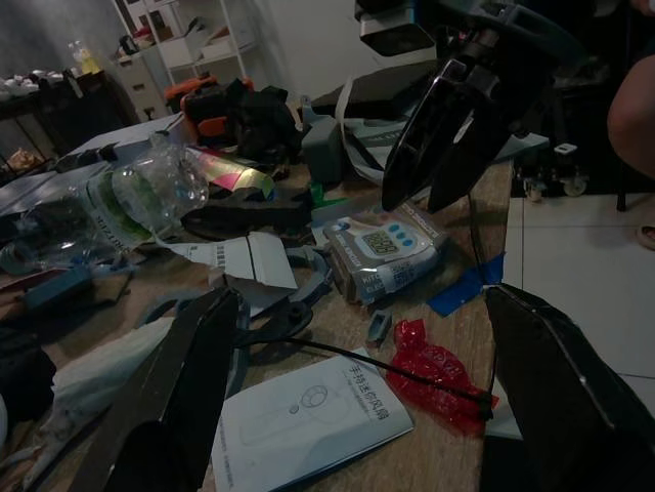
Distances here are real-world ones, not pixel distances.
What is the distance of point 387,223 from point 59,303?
0.931 feet

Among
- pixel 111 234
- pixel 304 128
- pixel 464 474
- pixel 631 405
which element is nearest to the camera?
pixel 631 405

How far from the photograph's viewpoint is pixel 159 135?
1.343 ft

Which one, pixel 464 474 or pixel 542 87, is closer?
pixel 464 474

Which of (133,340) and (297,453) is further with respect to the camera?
(133,340)

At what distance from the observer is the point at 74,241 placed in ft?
1.299

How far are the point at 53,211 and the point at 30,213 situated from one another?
0.077 ft

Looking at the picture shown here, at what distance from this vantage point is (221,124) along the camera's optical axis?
54.6 cm

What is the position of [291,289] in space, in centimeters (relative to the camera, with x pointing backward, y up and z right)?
(-27.6, -3.0, -2.7)

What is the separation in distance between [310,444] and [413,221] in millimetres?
170

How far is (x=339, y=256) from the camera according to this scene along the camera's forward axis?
11.46 inches

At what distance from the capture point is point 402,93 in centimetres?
48.3

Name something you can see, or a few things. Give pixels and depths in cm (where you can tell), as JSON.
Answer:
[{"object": "thin black cable", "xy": [358, 357]}, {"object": "white paper leaflet", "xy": [312, 415], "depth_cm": 19.4}, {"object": "red wrapper", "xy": [436, 369], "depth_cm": 20.2}]

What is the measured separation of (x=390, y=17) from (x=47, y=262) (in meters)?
0.390

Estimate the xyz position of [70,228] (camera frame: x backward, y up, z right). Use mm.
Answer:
(-394, 15, -249)

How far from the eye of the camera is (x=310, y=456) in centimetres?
18.0

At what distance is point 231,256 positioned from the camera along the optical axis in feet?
0.982

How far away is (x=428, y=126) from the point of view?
9.75 inches
